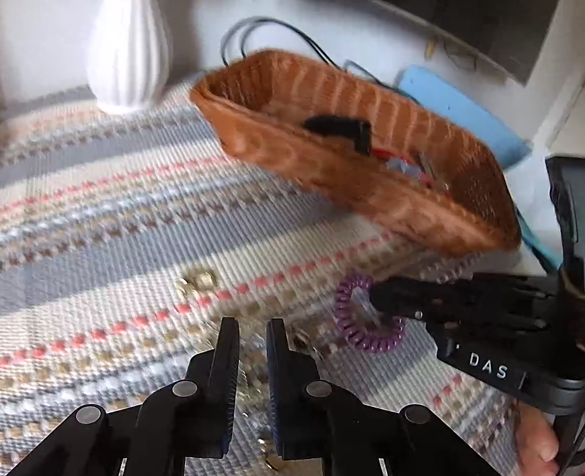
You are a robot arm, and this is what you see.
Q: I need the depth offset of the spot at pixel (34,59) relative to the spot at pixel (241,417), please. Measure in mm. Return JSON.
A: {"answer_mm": 94}
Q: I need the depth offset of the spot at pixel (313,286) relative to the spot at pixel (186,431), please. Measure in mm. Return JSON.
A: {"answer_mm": 140}
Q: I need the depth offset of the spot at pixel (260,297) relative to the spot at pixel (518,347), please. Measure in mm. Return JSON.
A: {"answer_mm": 78}
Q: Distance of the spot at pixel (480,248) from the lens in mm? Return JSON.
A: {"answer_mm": 212}
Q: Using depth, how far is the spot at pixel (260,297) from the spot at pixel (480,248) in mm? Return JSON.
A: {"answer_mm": 168}
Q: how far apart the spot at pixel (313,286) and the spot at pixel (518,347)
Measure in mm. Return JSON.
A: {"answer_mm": 132}
